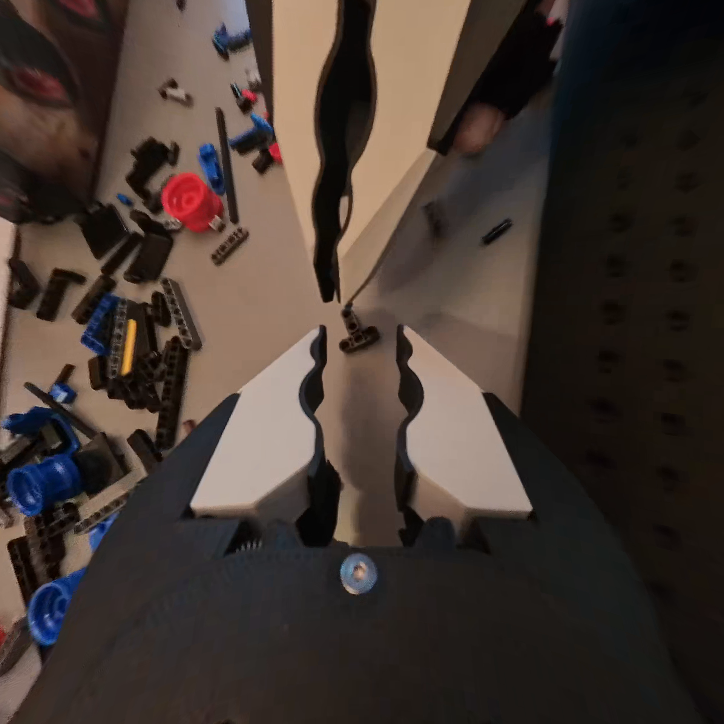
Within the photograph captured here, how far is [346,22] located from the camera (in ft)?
0.286

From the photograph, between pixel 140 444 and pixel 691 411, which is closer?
pixel 691 411

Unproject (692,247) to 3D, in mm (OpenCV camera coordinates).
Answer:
(141, -49, 130)

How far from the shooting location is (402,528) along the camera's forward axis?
155mm

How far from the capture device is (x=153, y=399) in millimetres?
193

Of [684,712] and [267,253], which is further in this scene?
[267,253]

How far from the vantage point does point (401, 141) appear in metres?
0.089

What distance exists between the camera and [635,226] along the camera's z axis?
0.136 metres

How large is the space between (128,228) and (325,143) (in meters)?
0.206

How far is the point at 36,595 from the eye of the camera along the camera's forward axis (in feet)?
0.556

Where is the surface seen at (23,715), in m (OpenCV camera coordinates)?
(-0.044, 0.046, 0.040)

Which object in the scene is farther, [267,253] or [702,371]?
[267,253]

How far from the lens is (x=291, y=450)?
2.94 inches

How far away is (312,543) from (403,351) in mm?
113

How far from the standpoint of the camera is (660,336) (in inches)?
5.01

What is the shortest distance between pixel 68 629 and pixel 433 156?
0.418ft

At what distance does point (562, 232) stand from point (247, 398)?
16.2 cm
